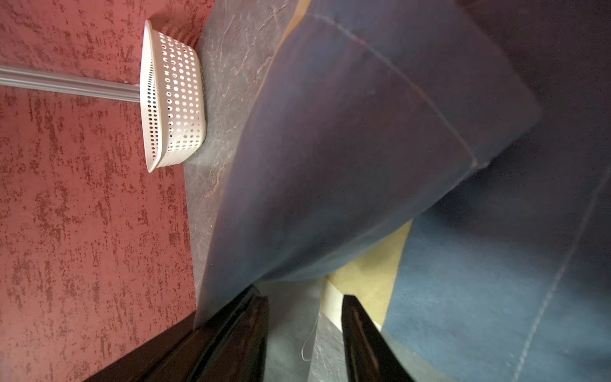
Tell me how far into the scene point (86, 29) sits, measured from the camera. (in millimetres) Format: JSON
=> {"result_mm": 410}
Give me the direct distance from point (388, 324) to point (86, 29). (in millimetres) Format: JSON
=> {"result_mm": 657}
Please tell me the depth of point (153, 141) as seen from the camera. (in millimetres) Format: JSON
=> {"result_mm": 649}
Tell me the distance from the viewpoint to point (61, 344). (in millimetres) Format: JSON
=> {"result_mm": 536}
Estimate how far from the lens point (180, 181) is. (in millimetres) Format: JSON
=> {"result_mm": 713}
